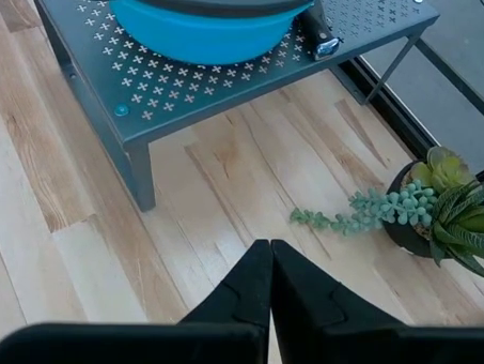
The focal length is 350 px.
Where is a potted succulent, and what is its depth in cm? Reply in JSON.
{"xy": [437, 215], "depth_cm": 30.3}
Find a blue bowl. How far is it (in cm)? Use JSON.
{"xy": [196, 39], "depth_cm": 21.5}
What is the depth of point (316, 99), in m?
0.445
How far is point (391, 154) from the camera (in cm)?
42.4
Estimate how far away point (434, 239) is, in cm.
29.9
